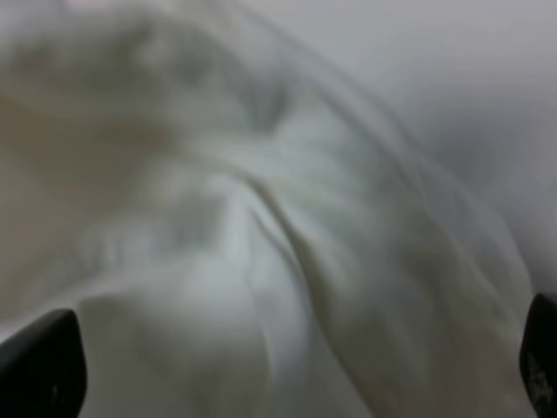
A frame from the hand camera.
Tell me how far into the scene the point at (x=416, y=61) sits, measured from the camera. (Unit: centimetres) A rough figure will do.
22 centimeters

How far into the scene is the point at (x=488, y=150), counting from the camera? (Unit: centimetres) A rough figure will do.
22 centimeters

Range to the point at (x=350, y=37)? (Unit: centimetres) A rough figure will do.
21 centimeters

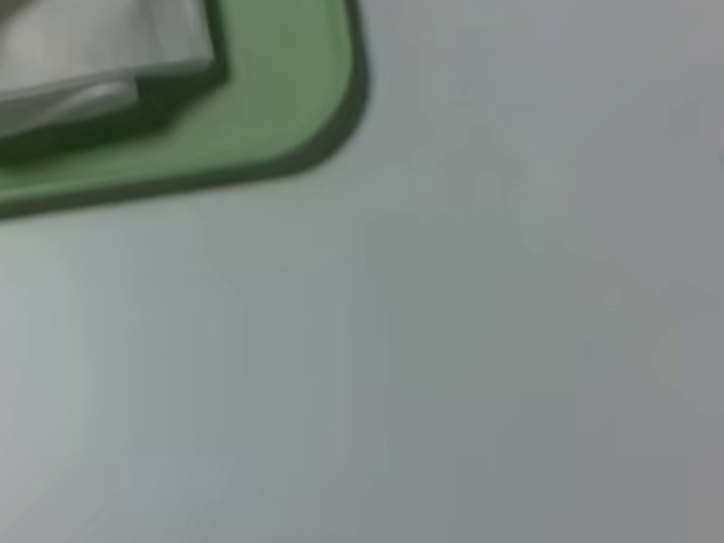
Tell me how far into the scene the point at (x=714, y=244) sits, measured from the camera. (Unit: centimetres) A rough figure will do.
43 centimeters

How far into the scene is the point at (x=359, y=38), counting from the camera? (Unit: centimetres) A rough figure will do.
43 centimeters

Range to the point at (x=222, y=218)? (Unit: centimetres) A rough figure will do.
42 centimeters

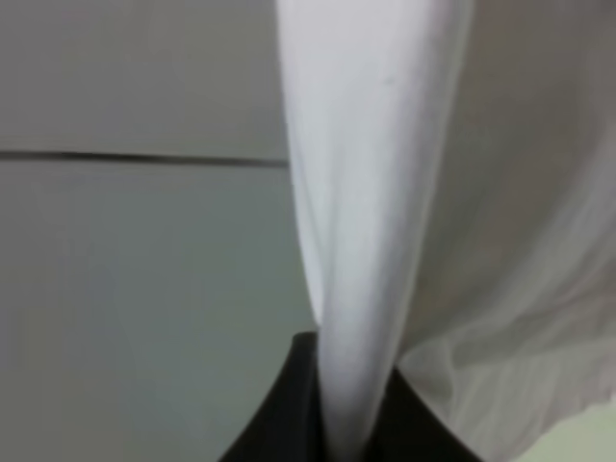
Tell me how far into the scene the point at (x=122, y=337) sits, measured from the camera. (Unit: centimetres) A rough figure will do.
34 centimeters

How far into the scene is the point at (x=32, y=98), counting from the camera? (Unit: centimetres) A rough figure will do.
27 centimeters

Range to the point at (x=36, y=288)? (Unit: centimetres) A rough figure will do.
31 centimeters

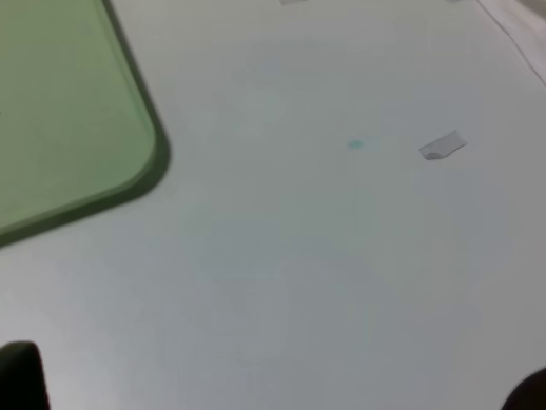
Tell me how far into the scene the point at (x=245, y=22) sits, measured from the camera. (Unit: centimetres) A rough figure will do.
45 centimeters

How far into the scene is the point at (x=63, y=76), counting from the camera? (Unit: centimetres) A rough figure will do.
42 centimeters

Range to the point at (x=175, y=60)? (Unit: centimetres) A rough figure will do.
43 centimeters

